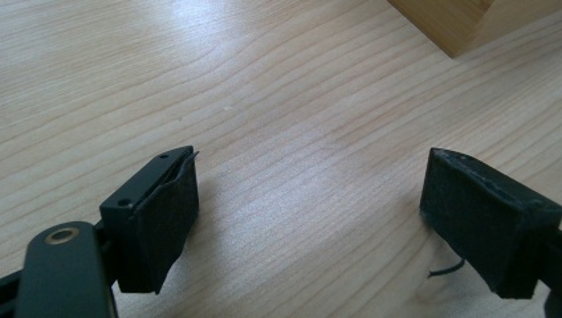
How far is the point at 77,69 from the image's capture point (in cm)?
13.4

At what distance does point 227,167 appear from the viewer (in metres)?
0.112

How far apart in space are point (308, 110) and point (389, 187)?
45 millimetres

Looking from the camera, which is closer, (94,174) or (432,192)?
(432,192)

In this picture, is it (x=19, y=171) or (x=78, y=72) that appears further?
(x=78, y=72)

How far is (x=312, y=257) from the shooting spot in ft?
0.318

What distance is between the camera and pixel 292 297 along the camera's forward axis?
9.1 centimetres

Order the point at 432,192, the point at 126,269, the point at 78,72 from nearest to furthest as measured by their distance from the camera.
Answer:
the point at 126,269 → the point at 432,192 → the point at 78,72

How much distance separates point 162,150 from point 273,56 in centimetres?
6.7

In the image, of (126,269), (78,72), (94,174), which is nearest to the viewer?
(126,269)

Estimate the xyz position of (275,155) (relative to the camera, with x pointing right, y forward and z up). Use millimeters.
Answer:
(-2, 114, 1)

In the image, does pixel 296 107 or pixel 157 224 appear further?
pixel 296 107

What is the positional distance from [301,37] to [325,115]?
0.155 feet

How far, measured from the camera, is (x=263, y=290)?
0.092m

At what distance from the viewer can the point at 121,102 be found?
126 millimetres

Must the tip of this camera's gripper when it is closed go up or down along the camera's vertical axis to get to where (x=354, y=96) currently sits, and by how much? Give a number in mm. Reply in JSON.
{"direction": "up", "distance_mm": 35}

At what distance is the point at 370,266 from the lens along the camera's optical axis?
9.5 cm

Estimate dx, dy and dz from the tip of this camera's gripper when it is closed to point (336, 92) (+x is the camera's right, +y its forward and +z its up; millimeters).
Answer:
(15, 14, 37)

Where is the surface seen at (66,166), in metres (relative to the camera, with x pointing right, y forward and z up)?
(-0.084, 0.112, -0.003)

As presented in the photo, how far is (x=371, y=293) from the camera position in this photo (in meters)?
0.092

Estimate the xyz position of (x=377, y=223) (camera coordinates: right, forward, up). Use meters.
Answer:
(0.034, 0.102, -0.023)

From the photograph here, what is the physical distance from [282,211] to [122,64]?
10.4 centimetres

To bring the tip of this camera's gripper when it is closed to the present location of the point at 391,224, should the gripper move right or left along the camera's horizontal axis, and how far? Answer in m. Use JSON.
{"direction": "right", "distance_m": 0.030}

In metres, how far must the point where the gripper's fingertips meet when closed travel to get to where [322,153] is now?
0.012

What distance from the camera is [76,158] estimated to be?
114mm

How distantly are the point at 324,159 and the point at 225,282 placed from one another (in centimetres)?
5.7

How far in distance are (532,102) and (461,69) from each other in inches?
1.25
